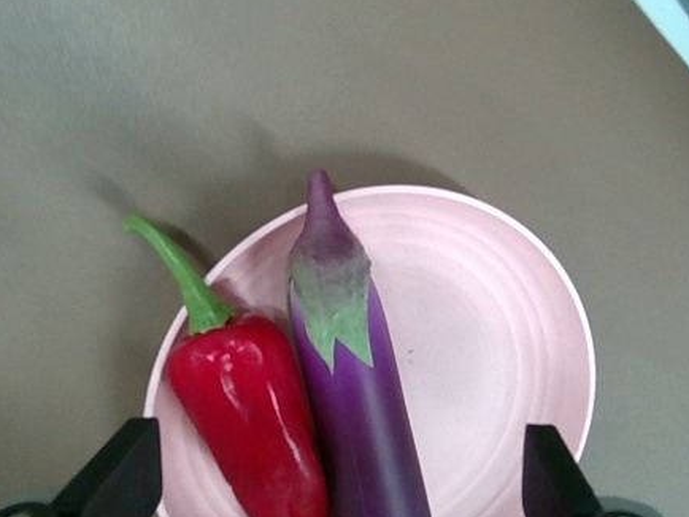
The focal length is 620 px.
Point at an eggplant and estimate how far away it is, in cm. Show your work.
Pixel: (381, 516)
Endpoints: (309, 399), (399, 380)
Span in pixels = sqrt((399 - 309)^2 + (399 - 380)^2) = 92 px
Real span: about 3.5 cm
Depth = focal length * real span / span in pixels = 620 * 3.5 / 92 = 23.6 cm
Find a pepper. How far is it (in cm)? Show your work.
Pixel: (234, 370)
Endpoints: (191, 419), (294, 359)
Span in pixels = sqrt((294 - 191)^2 + (419 - 359)^2) = 119 px
Real span: about 4.2 cm
Depth = focal length * real span / span in pixels = 620 * 4.2 / 119 = 21.9 cm
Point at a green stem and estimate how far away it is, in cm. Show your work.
Pixel: (208, 313)
Endpoints: (152, 224), (215, 327)
Span in pixels = sqrt((215 - 152)^2 + (327 - 224)^2) = 121 px
Real span: about 4.3 cm
Depth = focal length * real span / span in pixels = 620 * 4.3 / 121 = 22.0 cm
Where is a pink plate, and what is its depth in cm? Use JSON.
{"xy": [488, 321], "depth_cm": 29.1}
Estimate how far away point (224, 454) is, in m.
0.22
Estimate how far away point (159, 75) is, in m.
0.24
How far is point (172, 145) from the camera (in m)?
0.24
